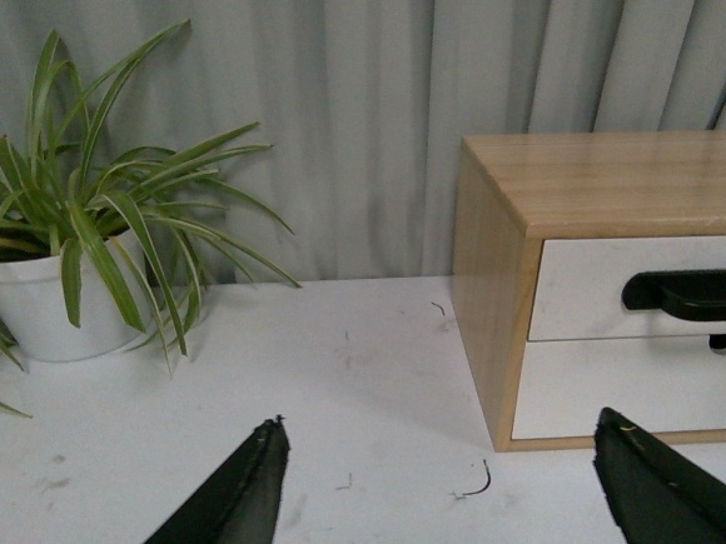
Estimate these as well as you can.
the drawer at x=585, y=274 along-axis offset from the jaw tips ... 22cm.
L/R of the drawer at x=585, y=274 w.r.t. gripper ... Right.
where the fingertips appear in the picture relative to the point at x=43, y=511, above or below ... Above.
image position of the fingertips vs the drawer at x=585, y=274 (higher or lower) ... Lower.
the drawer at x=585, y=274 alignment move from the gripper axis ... Right: 13cm / down: 8cm.
